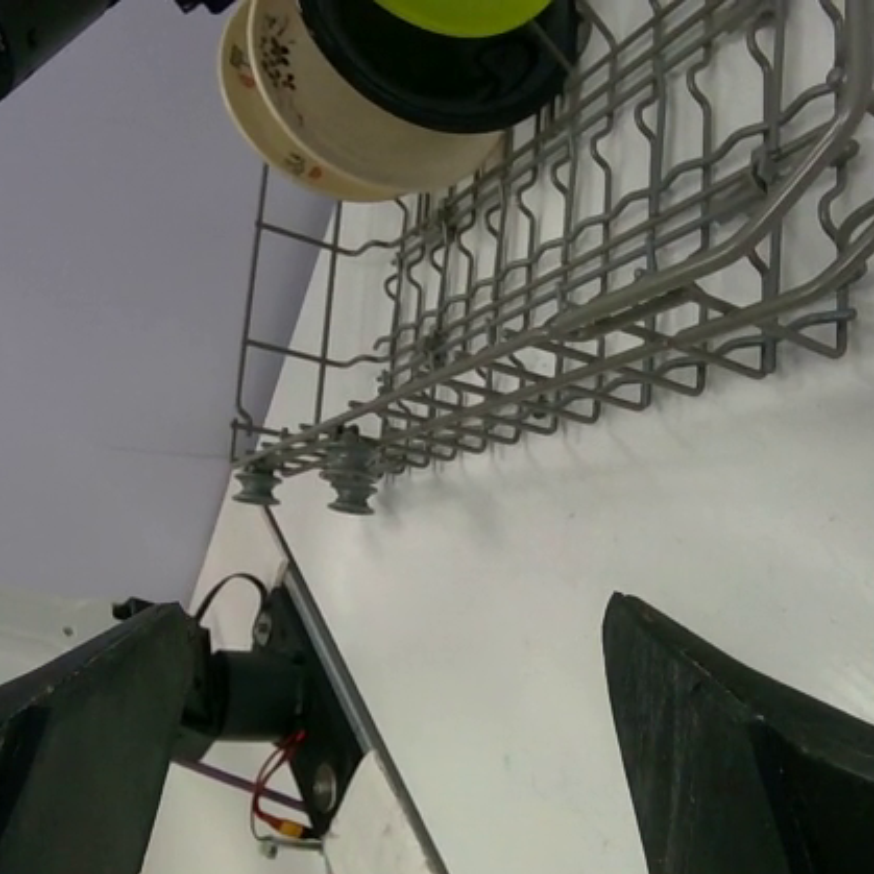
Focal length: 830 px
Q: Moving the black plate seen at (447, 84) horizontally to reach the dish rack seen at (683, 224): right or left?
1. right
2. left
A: 1.
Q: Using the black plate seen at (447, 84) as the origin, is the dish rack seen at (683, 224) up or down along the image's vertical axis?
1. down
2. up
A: 1.
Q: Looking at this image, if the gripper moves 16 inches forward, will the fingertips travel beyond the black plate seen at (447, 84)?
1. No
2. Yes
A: 2.
